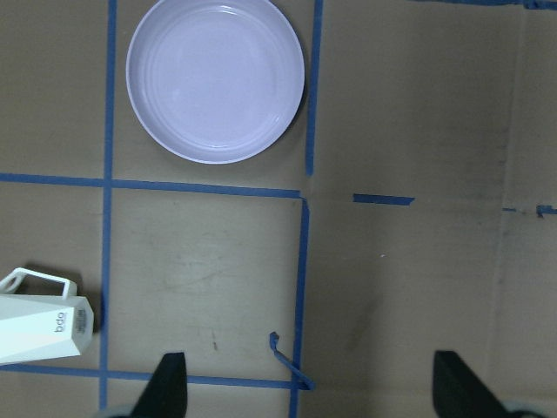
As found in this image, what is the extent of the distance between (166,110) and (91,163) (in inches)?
4.40

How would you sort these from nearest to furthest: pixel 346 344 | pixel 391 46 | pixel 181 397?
pixel 181 397, pixel 391 46, pixel 346 344

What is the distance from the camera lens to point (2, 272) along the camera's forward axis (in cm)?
49.4

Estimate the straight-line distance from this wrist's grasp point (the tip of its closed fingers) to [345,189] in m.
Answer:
0.34

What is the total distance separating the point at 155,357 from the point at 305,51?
415 millimetres

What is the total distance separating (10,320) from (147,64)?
0.32 m

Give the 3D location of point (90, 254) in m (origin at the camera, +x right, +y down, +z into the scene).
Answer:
(-0.234, 0.057, 0.492)

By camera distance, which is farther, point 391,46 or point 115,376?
point 115,376

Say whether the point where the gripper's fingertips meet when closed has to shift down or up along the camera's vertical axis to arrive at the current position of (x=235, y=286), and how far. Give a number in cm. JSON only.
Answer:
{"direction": "down", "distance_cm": 3.8}

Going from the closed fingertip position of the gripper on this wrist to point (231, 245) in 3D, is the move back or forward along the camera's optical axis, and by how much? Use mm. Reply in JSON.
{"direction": "forward", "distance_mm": 330}

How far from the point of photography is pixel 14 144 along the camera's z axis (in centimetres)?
48.0

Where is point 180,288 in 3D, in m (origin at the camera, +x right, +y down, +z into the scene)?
(-0.125, 0.099, 0.495)

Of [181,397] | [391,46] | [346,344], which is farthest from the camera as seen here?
[346,344]

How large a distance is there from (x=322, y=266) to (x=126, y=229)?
0.796 feet

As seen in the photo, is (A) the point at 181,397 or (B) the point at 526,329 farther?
(B) the point at 526,329

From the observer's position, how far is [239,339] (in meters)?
0.50

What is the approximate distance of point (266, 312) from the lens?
498 millimetres

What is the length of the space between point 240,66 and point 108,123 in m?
0.17

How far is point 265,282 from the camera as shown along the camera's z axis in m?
0.49

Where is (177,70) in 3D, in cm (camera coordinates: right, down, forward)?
(-12.3, -16.1, 46.9)

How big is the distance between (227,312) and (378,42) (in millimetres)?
370

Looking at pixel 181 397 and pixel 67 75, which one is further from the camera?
pixel 67 75

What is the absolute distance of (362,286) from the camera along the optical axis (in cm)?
49.5

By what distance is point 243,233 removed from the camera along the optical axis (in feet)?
1.61

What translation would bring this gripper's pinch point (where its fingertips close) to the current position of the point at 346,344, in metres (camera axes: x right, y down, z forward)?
(0.068, 0.111, 0.341)

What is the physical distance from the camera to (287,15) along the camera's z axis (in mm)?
468

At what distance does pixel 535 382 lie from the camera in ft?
1.66
